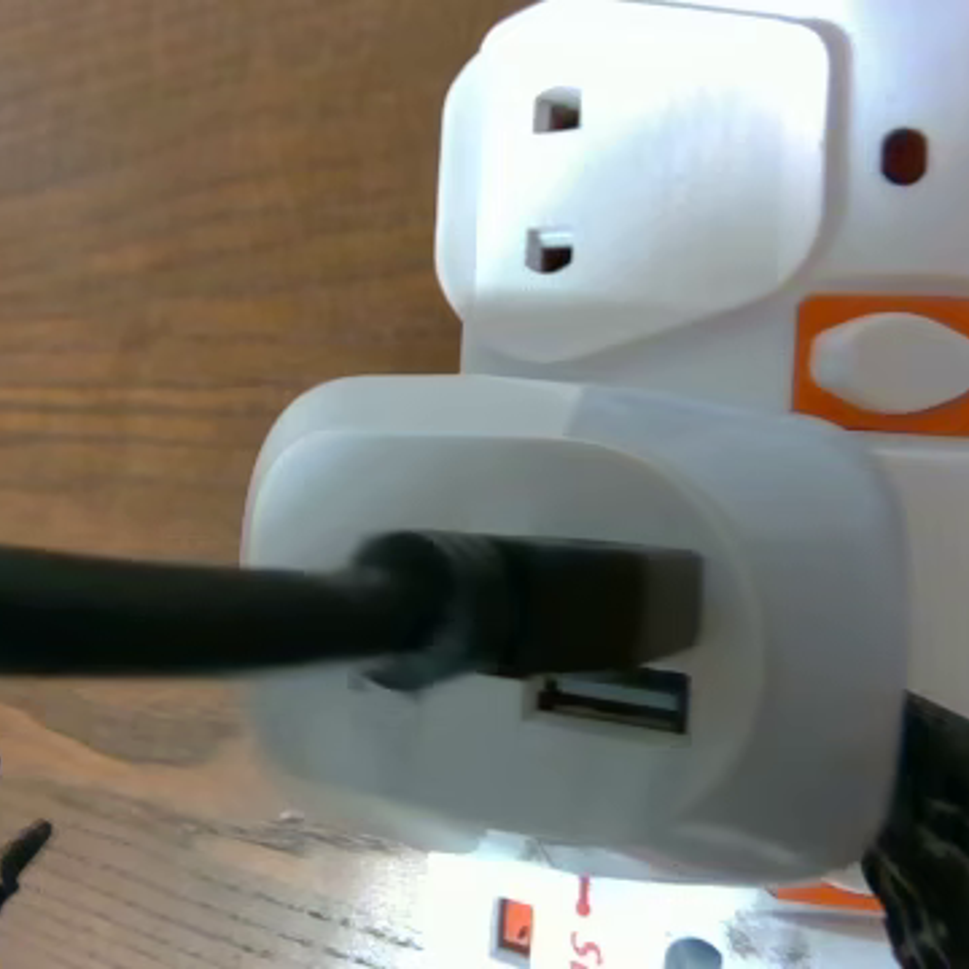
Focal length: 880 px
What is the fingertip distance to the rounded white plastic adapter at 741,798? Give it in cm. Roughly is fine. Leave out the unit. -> 4
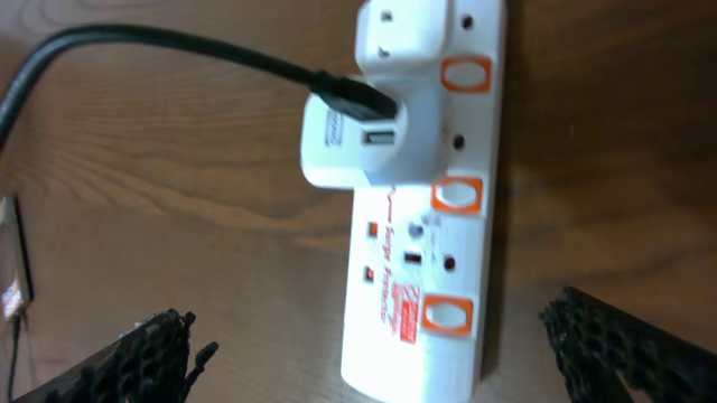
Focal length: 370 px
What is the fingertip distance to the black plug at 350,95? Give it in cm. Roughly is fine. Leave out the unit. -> 7
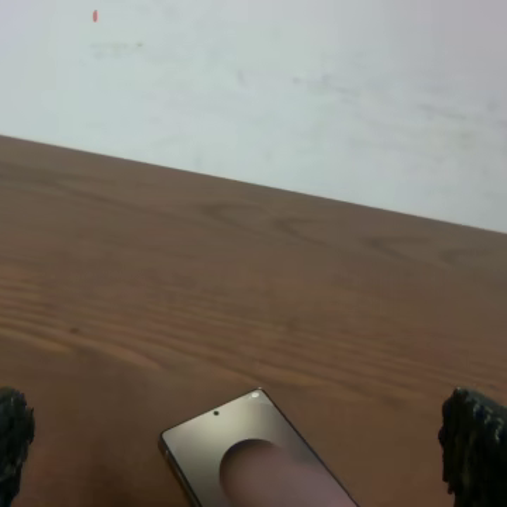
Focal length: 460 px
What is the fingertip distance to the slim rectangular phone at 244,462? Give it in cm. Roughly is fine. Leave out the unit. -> 18
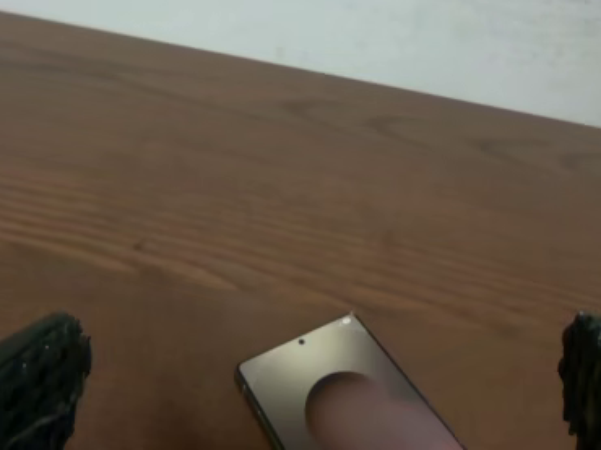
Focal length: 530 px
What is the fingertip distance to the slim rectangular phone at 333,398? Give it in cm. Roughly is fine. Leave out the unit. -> 18
